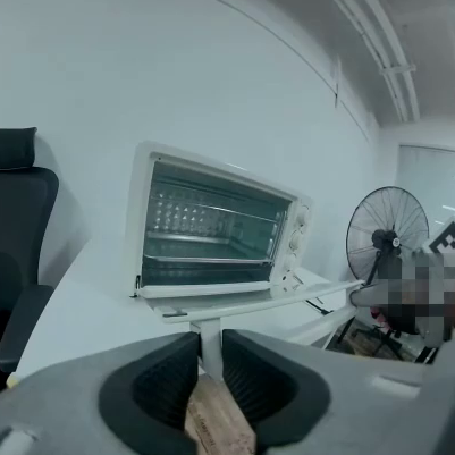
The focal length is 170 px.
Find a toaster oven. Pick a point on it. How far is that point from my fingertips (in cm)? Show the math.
Where the fingertips would meet: at (222, 328), depth ≈ 11.0 cm
Toaster oven: at (207, 227), depth ≈ 56.8 cm
Ahead = object depth − fingertip depth = 56.8 − 11.0 = 45.8 cm
Right of the fingertips ≈ -1.9 cm
Down from the fingertips ≈ -12.6 cm
Distance = √(ahead² + right² + down²) = √(45.8² + (-1.9)² + (-12.6)²) = 47.5 cm
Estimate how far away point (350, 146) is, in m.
1.195
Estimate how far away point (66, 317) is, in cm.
21.1
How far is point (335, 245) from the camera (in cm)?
149.6
